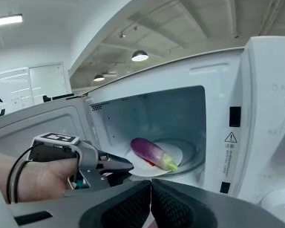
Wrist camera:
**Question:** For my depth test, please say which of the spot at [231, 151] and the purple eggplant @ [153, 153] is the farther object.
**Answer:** the purple eggplant @ [153, 153]

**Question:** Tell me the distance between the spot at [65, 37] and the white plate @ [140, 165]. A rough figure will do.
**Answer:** ~163 in

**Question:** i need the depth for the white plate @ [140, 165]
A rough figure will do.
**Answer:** ~10 in

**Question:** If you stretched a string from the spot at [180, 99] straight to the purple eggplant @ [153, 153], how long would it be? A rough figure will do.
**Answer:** ~9 in

